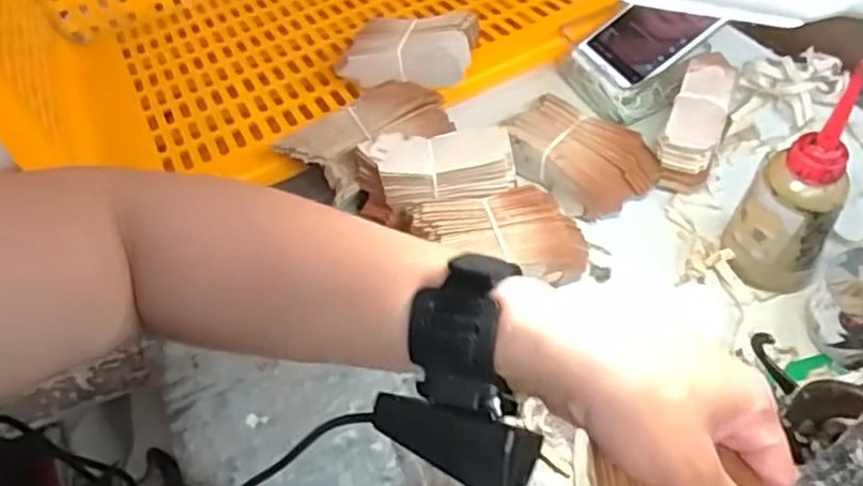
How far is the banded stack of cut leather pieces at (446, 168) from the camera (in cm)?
52.4
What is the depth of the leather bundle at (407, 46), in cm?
62.1
